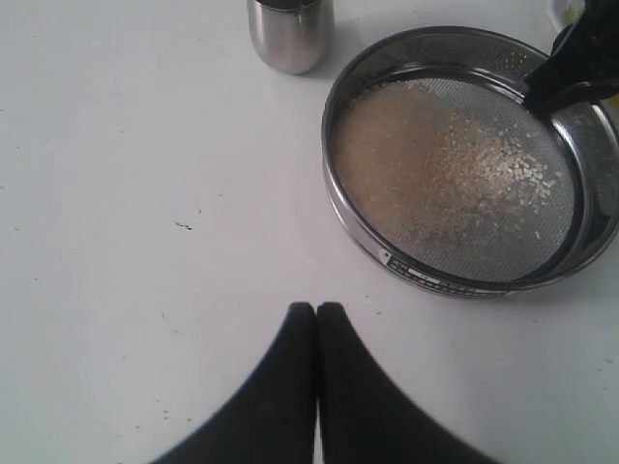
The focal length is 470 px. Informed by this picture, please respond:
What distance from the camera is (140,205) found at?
37.5 centimetres

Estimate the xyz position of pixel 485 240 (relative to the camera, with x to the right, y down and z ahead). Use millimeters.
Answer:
(131, 22, 354)

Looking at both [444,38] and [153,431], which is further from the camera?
[444,38]

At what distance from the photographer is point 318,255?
0.35 m

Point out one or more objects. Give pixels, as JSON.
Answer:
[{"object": "sieve", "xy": [464, 275]}]

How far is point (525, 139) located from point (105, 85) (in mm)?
368

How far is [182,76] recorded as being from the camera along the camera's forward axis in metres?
0.44

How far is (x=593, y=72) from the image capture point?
31.3 cm

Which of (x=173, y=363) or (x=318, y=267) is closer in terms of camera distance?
(x=173, y=363)

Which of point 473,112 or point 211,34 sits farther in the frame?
point 211,34

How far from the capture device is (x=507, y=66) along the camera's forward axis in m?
0.38

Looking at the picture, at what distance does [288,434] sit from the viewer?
6.5 centimetres

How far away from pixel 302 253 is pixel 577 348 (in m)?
0.19

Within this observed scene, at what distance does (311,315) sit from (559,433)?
0.27 meters

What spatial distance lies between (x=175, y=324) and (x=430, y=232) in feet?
0.64

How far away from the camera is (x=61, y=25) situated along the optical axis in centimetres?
47.1

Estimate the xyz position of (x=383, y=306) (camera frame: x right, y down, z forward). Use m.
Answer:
(0.053, 0.067, 0.333)

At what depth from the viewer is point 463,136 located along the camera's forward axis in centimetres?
38.7
